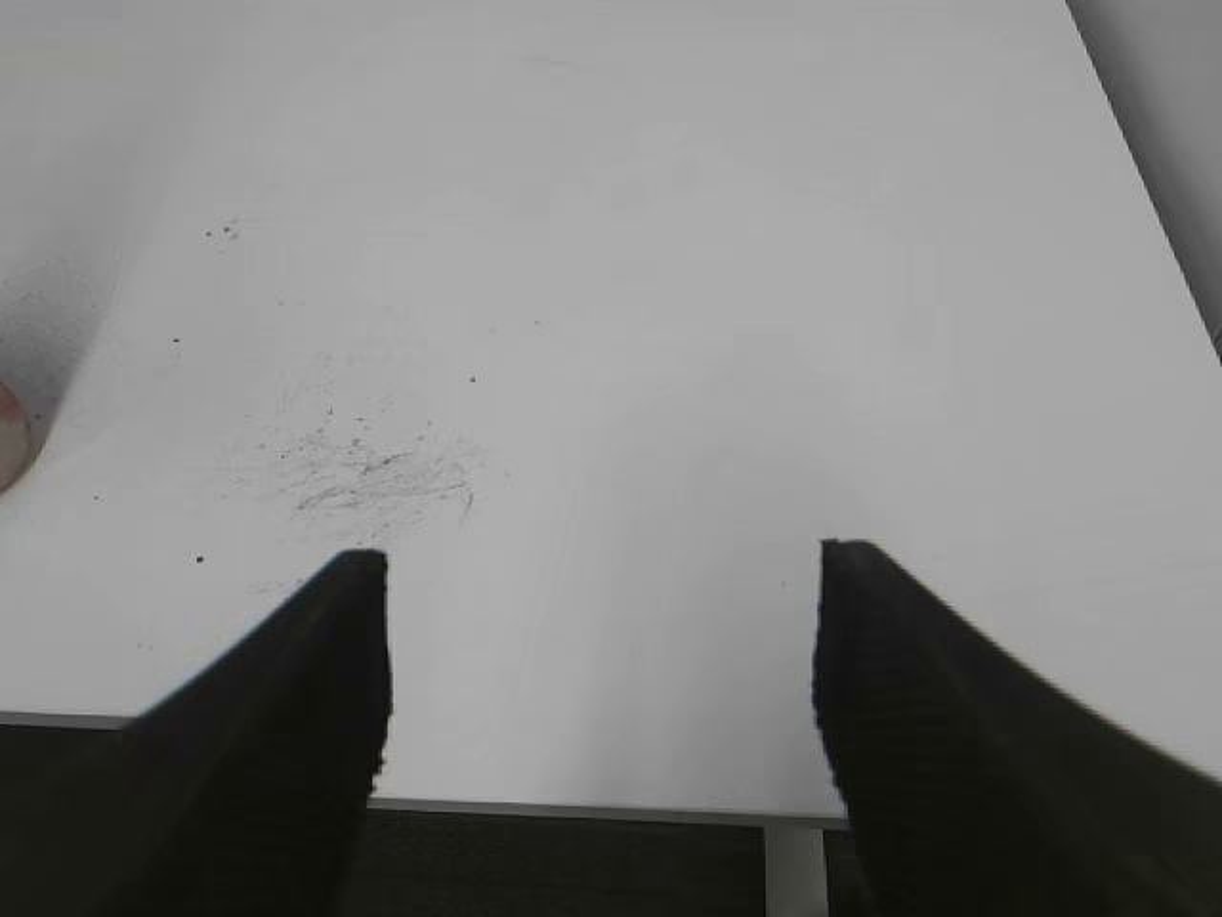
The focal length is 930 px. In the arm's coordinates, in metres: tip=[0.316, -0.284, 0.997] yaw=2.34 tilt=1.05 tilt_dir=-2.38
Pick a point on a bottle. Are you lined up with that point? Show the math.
Bottle: at (10, 430)
Spot straight below the gripper: (583, 909)
Gap right in the image ≈ -0.237 m
Gap up in the image ≈ 0.179 m
Image right, in the arm's axes = (cos(yaw), sin(yaw)) = (cos(2.34), sin(2.34)) = (-0.696, 0.718)
Image up, in the arm's axes = (-sin(yaw), cos(yaw)) = (-0.718, -0.696)
Move = gap right × image right + gap up × image up = -0.237 × (-0.696, 0.718) + 0.179 × (-0.718, -0.696) = (0.036, -0.295) m
Goal = tip + move = (0.316, -0.284) + (0.036, -0.295) = (0.352, -0.579) m
Length of the move = √(0.036² + (-0.295)²) = 0.297 m
Lined up (within 0.02 m)? 0.297 ≥ 0.02, so no
